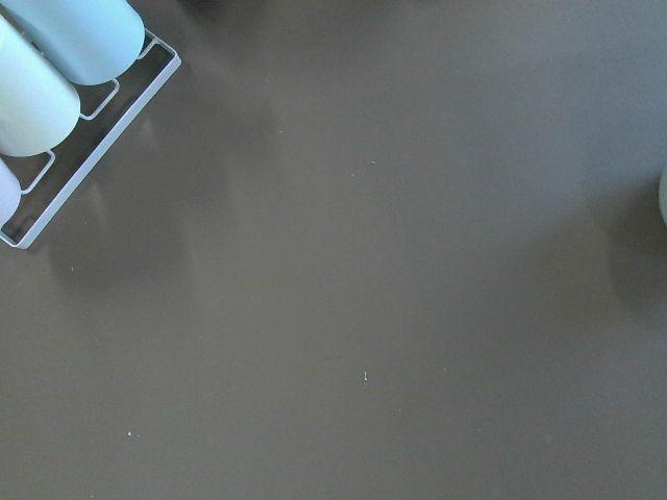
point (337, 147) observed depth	0.444 m
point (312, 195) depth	0.439 m
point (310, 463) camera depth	0.410 m
